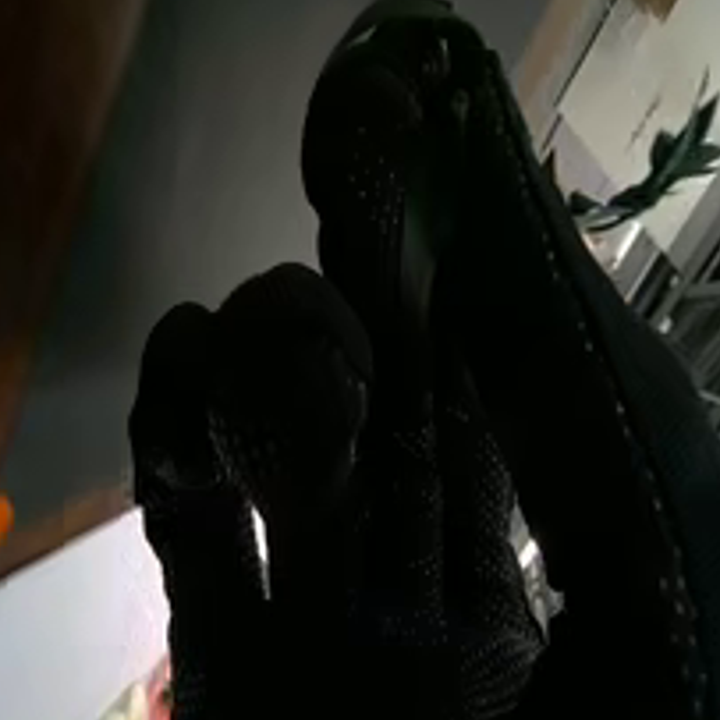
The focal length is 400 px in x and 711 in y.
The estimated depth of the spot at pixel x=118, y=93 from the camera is 0.08 metres.
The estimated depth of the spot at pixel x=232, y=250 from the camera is 0.13 metres.
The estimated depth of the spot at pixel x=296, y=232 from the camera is 0.16 metres.
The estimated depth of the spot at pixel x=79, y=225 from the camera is 0.08 metres.
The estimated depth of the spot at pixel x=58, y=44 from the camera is 0.07 metres.
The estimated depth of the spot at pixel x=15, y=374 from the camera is 0.09 metres.
